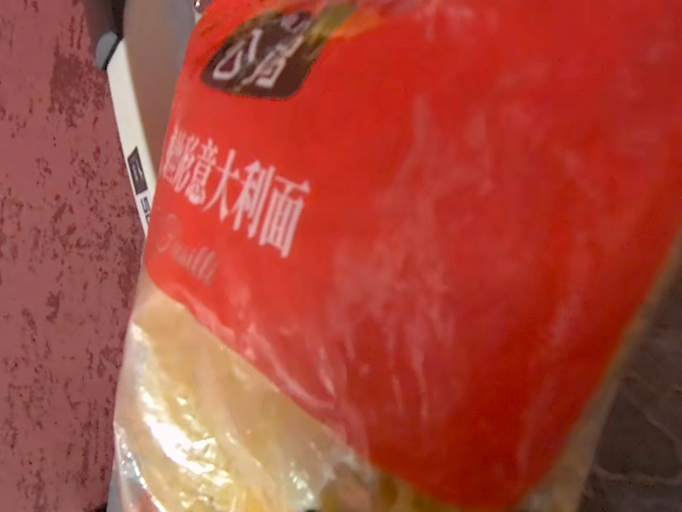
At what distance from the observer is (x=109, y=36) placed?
0.21 meters

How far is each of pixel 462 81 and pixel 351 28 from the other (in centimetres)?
3.0

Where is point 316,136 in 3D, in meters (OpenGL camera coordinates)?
(-0.004, 0.021, -0.091)

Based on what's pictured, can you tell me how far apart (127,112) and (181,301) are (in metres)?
0.12

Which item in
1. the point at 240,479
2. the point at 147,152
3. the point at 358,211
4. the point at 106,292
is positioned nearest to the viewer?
the point at 358,211

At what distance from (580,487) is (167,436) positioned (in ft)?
0.31

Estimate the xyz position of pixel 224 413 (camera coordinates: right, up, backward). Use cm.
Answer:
(-2.4, -3.1, -10.6)

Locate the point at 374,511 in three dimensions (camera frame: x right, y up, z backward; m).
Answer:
(0.006, -0.039, -0.079)

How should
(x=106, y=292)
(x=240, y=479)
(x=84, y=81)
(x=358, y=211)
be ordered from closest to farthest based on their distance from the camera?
(x=358, y=211), (x=240, y=479), (x=84, y=81), (x=106, y=292)

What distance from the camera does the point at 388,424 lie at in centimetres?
7.7

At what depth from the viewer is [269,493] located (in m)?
0.10

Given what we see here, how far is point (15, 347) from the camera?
14.38 inches

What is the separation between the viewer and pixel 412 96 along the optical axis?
8.0cm

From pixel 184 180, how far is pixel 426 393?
0.253 feet

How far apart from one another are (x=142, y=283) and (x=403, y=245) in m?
0.09

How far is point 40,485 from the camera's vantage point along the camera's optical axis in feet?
1.31

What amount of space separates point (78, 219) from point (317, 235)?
33.0cm

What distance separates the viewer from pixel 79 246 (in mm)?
372

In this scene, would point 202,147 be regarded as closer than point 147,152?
Yes

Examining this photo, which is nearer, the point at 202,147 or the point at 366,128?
the point at 366,128

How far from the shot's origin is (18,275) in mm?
355

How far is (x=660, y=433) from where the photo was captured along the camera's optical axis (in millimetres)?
85

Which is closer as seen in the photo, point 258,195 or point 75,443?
point 258,195
